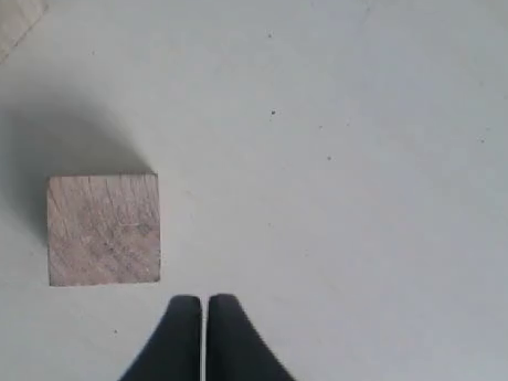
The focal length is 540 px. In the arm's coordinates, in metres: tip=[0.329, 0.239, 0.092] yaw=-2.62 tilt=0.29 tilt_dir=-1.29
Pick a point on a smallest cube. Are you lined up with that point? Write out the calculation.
Smallest cube: at (105, 228)
Where the gripper would land: (177, 238)
Gap right in the picture ≈ -0.026 m
Gap up in the picture ≈ 0.011 m
Picture right, in the arm's axes = (cos(yaw), sin(yaw)) = (cos(-2.62), sin(-2.62)) = (-0.867, -0.498)
Picture up, in the arm's axes = (-sin(yaw), cos(yaw)) = (0.498, -0.867)
Move = gap right · picture right + gap up · picture up = -0.026 · (-0.867, -0.498) + 0.011 · (0.498, -0.867) = (0.028, 0.003) m
New position = tip + move = (0.329, 0.239) + (0.028, 0.003) = (0.357, 0.242) m
Length of the move = √(0.028² + 0.003²) = 0.028 m
Lined up (within 0.02 m)? 0.028 ≥ 0.02, so no
